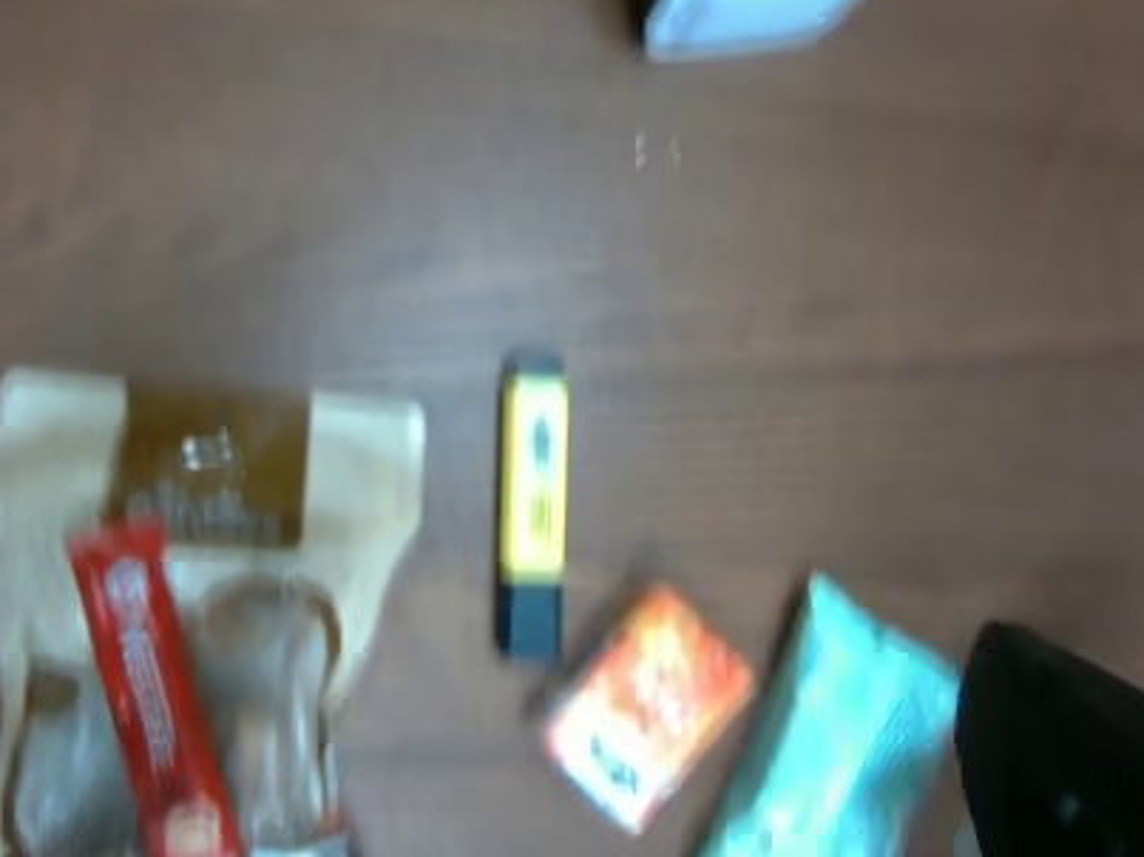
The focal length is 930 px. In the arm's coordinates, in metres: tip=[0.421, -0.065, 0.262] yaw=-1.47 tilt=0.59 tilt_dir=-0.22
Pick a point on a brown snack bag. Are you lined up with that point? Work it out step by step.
Brown snack bag: at (279, 475)
Going straight down, the gripper lands at: (311, 504)
Offset right in the image: about -0.012 m
Offset up in the image: about 0.010 m
Image right, in the arm's axes = (cos(yaw), sin(yaw)) = (cos(-1.47), sin(-1.47)) = (0.101, -0.995)
Image up, in the arm's axes = (-sin(yaw), cos(yaw)) = (0.995, 0.101)
Move = offset right * image right + offset up * image up = -0.012 * (0.101, -0.995) + 0.010 * (0.995, 0.101) = (0.009, 0.013) m
New position = tip + move = (0.421, -0.065) + (0.009, 0.013) = (0.430, -0.052) m
Length of the move = sqrt(0.009^2 + 0.013^2) = 0.016 m
Lined up (within 0.02 m)? 0.016 < 0.02, so yes
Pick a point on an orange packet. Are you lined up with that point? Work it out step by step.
Orange packet: at (654, 699)
Going straight down, the gripper lands at: (311, 504)
Offset right in the image: about 0.128 m
Offset up in the image: about -0.074 m
Image right, in the arm's axes = (cos(yaw), sin(yaw)) = (cos(-1.47), sin(-1.47)) = (0.101, -0.995)
Image up, in the arm's axes = (-sin(yaw), cos(yaw)) = (0.995, 0.101)
Move = offset right * image right + offset up * image up = 0.128 * (0.101, -0.995) + (-0.074) * (0.995, 0.101) = (-0.061, -0.135) m
New position = tip + move = (0.421, -0.065) + (-0.061, -0.135) = (0.360, -0.200) m
Length of the move = sqrt((-0.061)^2 + (-0.135)^2) = 0.148 m
Lined up (within 0.02 m)? 0.148 >= 0.02, so no
